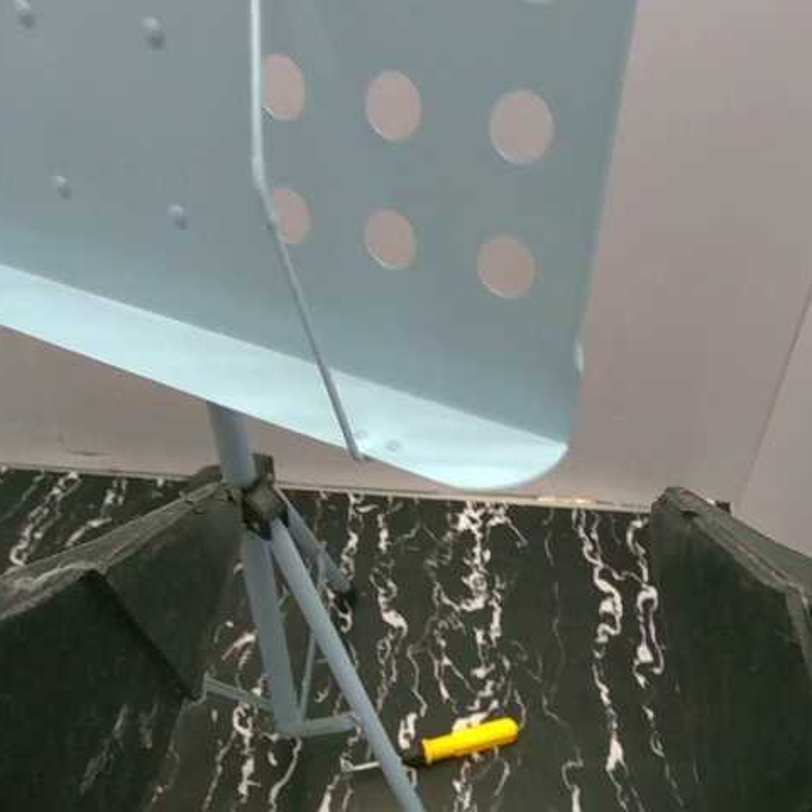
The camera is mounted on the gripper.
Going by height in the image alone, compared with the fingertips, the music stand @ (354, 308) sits higher.
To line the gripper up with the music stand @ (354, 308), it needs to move 3.5 centimetres to the left.
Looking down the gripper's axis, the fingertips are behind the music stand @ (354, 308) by 11.8 centimetres.
